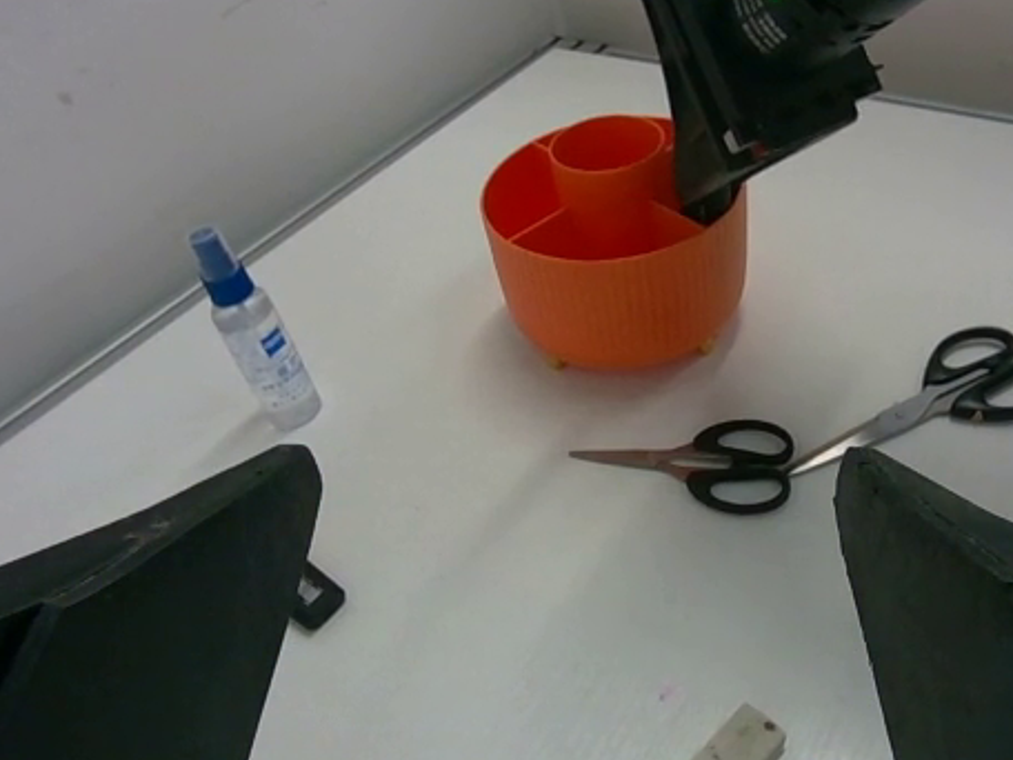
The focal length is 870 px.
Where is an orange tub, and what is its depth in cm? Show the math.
Pixel: (616, 281)
Opposite edges: (492, 244), (745, 244)
Apparent span = 745 - 492 = 253 px
Physical span: about 13.4 cm
Distance = focal length * physical span / apparent span = 870 * 13.4 / 253 = 46.1 cm
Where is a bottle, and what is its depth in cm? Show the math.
Pixel: (241, 312)
Opposite edges: (225, 340), (276, 313)
Apparent span = sqrt((276 - 225)^2 + (340 - 313)^2) = 58 px
Physical span: about 3.0 cm
Distance = focal length * physical span / apparent span = 870 * 3.0 / 58 = 45.0 cm
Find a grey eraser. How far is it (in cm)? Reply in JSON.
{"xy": [736, 758], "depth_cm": 32.8}
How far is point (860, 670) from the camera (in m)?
0.357
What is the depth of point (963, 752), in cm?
9.7
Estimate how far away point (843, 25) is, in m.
0.305
